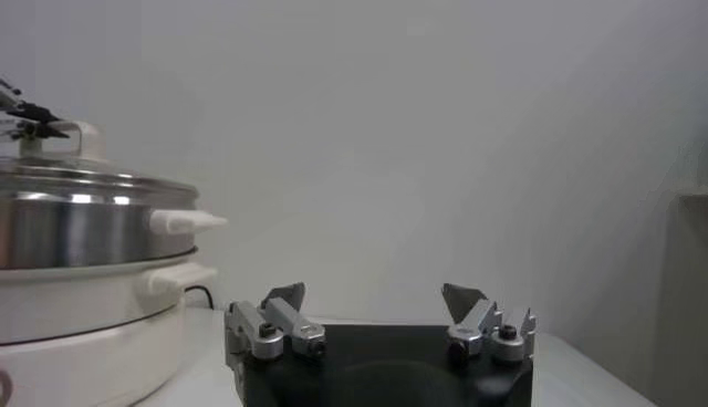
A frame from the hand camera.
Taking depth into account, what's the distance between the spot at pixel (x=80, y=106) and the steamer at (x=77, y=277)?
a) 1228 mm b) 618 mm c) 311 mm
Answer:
b
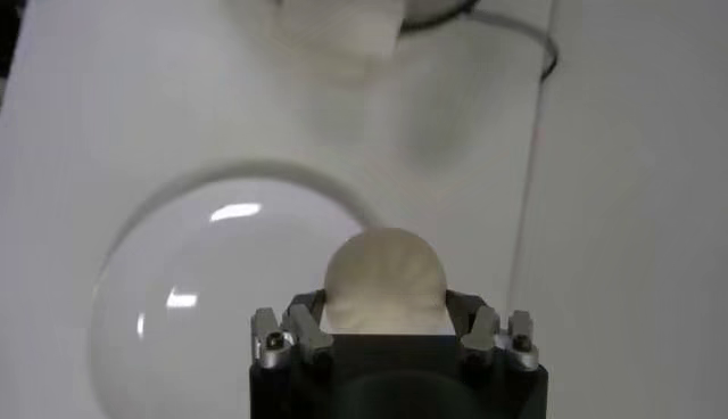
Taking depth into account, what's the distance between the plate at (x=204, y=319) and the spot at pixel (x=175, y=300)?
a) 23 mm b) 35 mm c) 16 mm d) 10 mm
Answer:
b
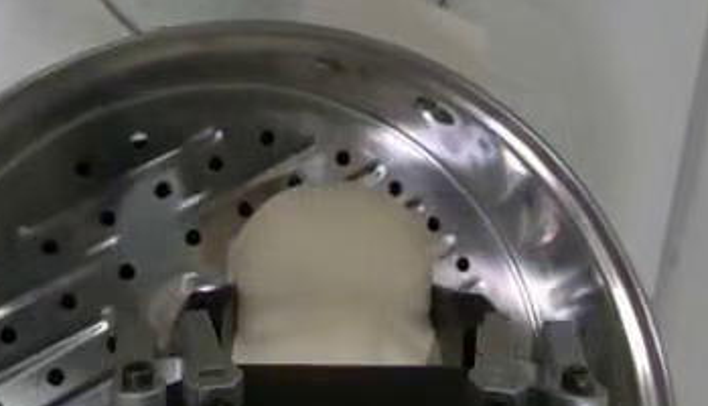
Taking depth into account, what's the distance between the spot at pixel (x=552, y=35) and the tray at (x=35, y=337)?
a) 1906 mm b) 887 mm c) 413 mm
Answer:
c
